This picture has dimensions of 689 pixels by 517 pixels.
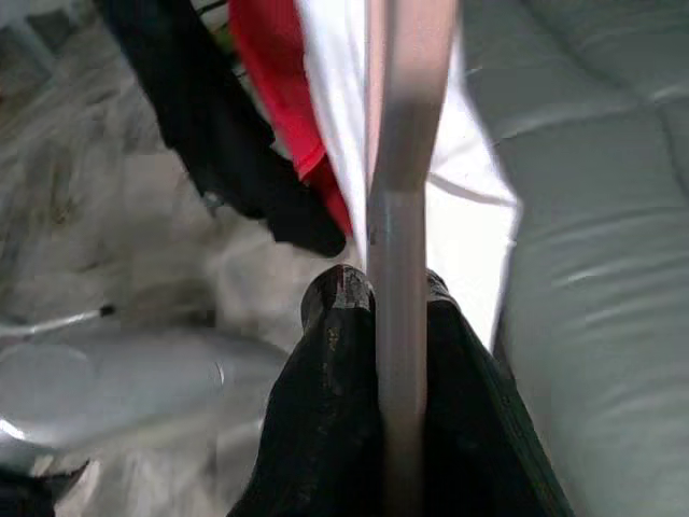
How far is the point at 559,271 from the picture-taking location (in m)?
0.437

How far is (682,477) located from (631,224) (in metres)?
0.229

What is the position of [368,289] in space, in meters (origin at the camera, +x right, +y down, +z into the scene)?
(0.005, 0.006, 0.079)

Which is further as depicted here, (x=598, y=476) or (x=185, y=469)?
(x=185, y=469)

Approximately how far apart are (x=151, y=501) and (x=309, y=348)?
3.338 ft

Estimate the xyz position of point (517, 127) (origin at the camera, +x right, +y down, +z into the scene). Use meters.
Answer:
(0.218, -0.159, 0.538)

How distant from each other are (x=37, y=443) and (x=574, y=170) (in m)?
0.537

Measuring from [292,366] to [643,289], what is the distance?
44.4 cm

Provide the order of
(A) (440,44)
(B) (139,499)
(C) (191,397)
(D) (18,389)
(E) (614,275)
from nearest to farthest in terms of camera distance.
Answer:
1. (A) (440,44)
2. (D) (18,389)
3. (C) (191,397)
4. (E) (614,275)
5. (B) (139,499)

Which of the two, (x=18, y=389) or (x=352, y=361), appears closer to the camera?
(x=352, y=361)

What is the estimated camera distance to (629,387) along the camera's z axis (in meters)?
0.369

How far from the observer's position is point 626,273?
1.356ft

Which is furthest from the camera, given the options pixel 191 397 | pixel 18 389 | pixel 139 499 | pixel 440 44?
pixel 139 499

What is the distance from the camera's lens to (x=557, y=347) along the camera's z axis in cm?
41.9

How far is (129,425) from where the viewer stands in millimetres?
302

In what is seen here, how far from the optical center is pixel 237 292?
1015 millimetres

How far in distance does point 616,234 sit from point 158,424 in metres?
0.452

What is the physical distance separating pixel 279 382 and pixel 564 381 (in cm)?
41.8

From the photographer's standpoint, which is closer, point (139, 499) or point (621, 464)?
point (621, 464)

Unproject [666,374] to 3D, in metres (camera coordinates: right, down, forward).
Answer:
(0.272, 0.100, 0.362)

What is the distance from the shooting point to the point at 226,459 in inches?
34.41

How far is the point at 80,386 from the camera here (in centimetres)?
28.3

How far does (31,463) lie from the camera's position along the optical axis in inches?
11.08
